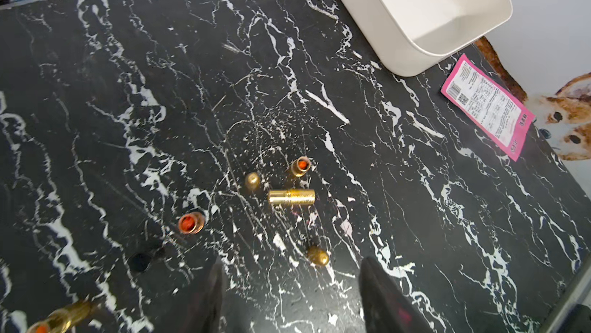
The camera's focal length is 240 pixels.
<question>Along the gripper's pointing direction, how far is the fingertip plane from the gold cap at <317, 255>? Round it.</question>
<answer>About 5 in</answer>
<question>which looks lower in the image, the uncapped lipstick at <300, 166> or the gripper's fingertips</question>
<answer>The gripper's fingertips</answer>
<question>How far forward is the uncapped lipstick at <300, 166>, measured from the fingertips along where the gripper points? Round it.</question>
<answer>About 7 in</answer>
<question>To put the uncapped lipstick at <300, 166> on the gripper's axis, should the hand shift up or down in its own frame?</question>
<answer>Down</answer>
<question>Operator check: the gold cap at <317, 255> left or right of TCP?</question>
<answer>Right</answer>
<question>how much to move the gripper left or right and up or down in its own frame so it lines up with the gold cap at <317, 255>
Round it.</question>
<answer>Right: 1 in; down: 6 in</answer>
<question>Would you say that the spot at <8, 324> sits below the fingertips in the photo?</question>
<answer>Yes</answer>
